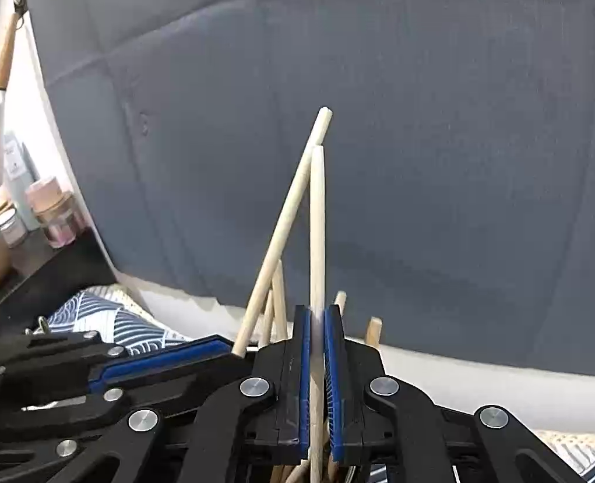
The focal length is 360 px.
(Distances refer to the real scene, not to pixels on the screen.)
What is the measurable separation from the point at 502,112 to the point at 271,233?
0.675 ft

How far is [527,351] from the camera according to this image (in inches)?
9.85

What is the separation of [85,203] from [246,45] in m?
0.39

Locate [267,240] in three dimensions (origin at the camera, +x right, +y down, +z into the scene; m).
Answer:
(-0.026, 0.000, 0.315)

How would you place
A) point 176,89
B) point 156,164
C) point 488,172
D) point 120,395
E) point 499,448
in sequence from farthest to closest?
point 156,164 > point 176,89 > point 488,172 > point 120,395 > point 499,448

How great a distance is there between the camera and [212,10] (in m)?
0.21

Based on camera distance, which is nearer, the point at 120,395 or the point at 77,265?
the point at 120,395

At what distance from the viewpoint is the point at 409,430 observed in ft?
0.21

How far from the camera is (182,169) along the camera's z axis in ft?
1.04

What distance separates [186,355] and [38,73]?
0.49m

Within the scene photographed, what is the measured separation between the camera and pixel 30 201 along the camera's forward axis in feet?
1.44

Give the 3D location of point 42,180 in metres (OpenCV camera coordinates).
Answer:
(-0.401, -0.091, 0.453)

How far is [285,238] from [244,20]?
0.550ft

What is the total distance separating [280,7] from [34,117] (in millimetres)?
474

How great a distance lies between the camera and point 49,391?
115 millimetres

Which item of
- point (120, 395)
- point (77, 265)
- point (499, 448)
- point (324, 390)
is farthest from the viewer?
point (77, 265)

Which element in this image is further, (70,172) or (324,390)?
(70,172)

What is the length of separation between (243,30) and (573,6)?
20.5 cm

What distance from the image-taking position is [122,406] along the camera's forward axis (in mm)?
95

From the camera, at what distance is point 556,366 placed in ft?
0.80

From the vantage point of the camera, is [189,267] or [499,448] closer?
[499,448]

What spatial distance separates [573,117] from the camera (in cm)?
14.6

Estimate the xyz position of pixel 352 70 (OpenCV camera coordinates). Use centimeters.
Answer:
(3.3, -10.2, 19.6)
